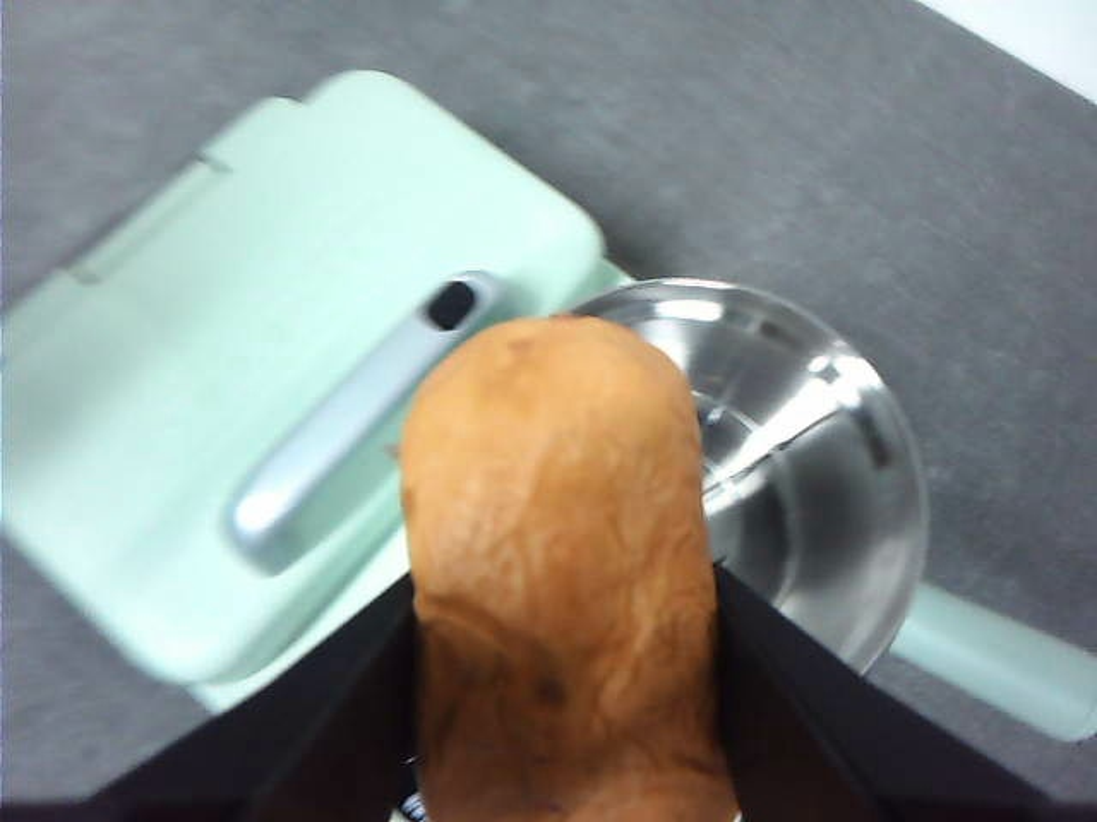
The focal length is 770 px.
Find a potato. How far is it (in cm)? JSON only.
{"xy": [563, 565], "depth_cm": 9.0}
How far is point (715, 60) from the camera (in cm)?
49.2
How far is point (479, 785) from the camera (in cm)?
9.1
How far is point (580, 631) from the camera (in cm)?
9.0
